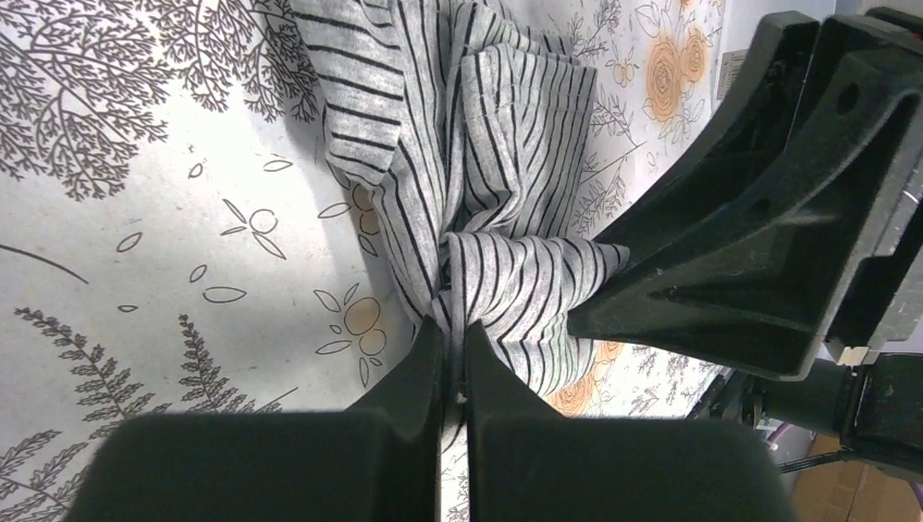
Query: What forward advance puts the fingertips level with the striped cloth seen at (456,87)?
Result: 1.7 in
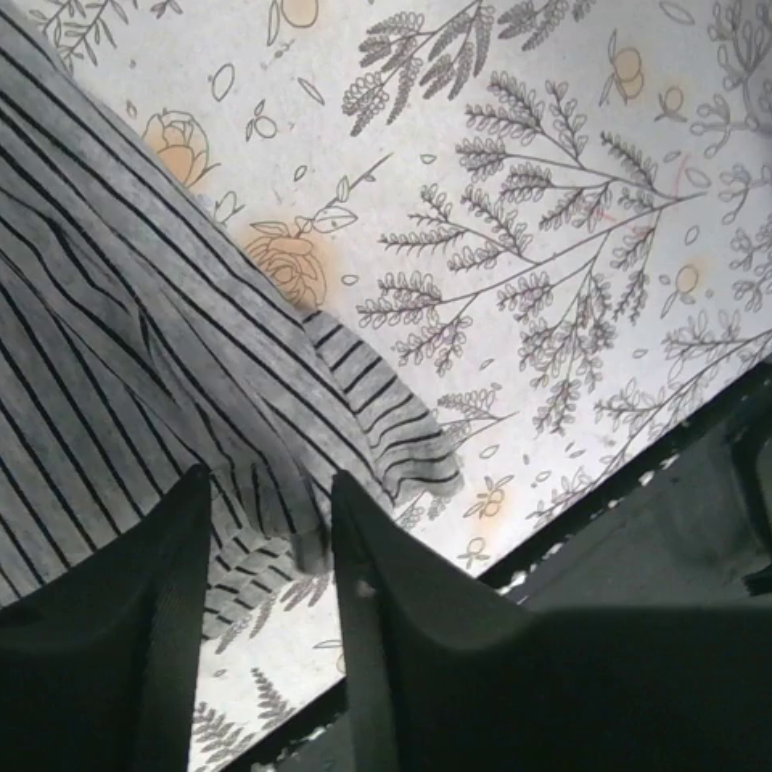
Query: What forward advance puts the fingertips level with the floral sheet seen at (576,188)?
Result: 3.6 in
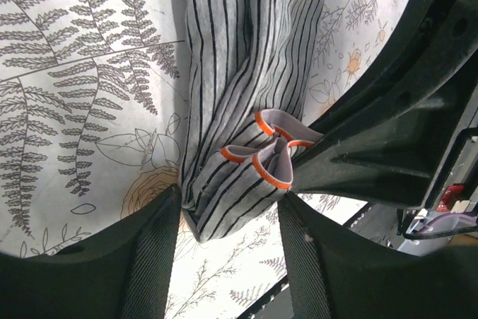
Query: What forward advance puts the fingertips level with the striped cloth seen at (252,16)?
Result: 2.3 in
